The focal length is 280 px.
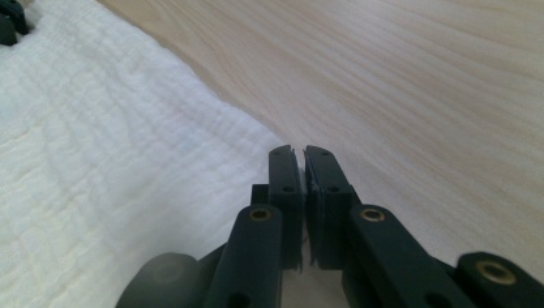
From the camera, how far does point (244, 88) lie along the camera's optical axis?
0.150 metres

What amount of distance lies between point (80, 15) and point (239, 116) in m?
0.177

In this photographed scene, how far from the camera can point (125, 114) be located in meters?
0.157

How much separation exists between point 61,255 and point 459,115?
0.535 feet

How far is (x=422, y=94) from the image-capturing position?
12.7 centimetres

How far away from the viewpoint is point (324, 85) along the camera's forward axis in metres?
0.141

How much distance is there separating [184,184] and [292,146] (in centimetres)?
4.9

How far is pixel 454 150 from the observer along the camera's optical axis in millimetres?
112

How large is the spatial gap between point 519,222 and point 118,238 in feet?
0.454

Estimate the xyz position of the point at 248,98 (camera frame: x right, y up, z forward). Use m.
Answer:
(-0.012, 0.029, 0.146)

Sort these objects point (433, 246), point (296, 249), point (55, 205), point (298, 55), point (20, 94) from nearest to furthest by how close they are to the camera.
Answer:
point (296, 249), point (433, 246), point (55, 205), point (298, 55), point (20, 94)

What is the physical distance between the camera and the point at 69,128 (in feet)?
0.506

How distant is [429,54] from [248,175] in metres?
0.109

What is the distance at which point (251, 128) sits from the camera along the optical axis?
13.2cm

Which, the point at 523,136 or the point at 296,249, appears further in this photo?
the point at 523,136

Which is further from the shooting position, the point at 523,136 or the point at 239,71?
the point at 239,71

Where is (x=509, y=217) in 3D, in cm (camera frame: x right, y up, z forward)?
(8.2, -2.2, 9.7)

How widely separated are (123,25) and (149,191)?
15.2cm

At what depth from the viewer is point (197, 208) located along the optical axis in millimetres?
99

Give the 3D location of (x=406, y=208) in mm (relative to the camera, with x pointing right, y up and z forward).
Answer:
(50, -20, 105)

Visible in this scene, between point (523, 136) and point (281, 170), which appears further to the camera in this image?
point (523, 136)

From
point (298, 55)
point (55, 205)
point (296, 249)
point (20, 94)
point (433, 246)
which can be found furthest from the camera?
point (20, 94)

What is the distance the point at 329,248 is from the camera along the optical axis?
75 millimetres
